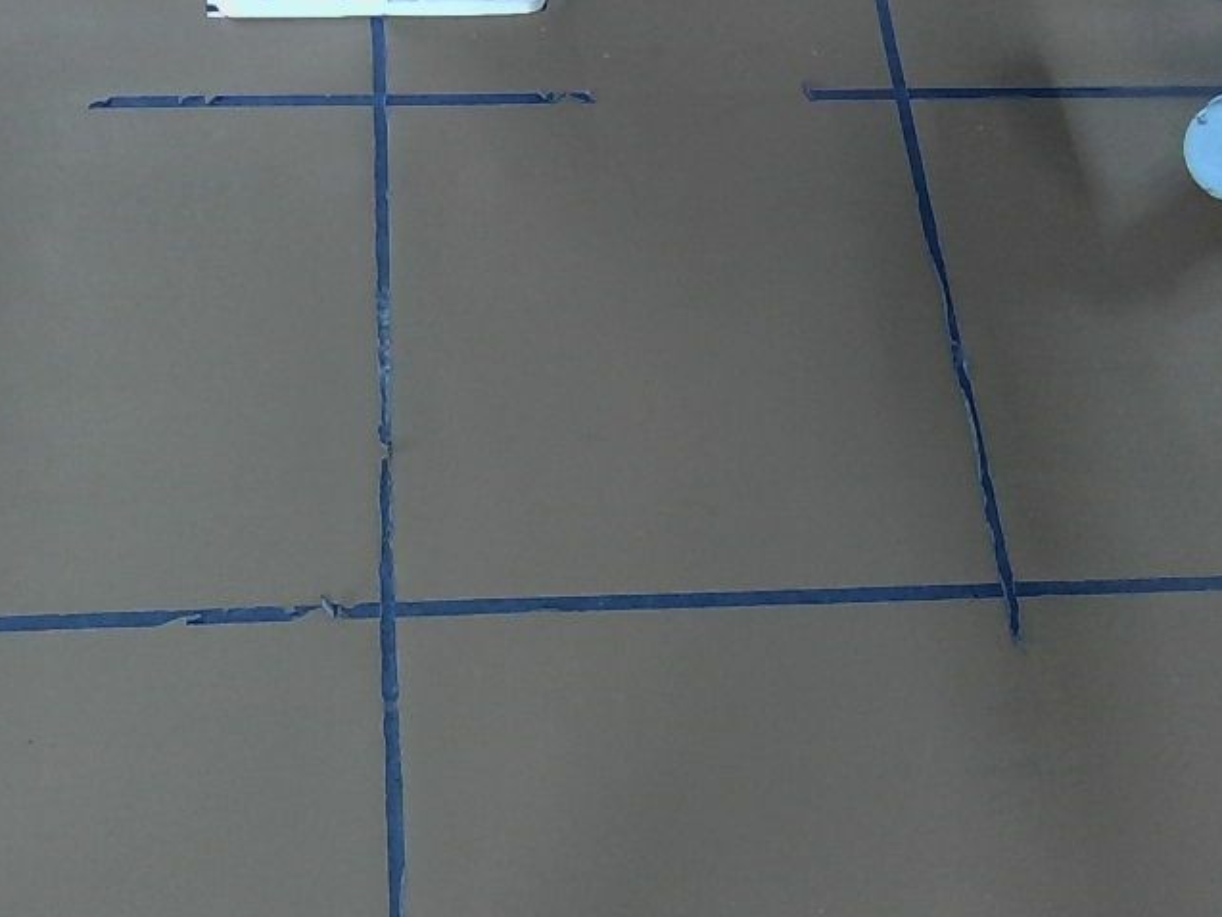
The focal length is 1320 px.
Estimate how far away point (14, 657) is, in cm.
81.3
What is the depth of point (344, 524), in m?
0.857
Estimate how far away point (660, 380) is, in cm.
91.5
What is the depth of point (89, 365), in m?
0.895
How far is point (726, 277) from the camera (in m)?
0.950
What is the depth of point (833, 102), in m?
1.017
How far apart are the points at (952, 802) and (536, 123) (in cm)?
55.4
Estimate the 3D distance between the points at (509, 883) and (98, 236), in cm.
52.2
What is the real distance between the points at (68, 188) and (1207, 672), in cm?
83.6
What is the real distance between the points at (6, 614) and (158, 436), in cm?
14.8
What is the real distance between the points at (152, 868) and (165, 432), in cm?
27.8
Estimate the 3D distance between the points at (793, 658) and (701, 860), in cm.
14.0
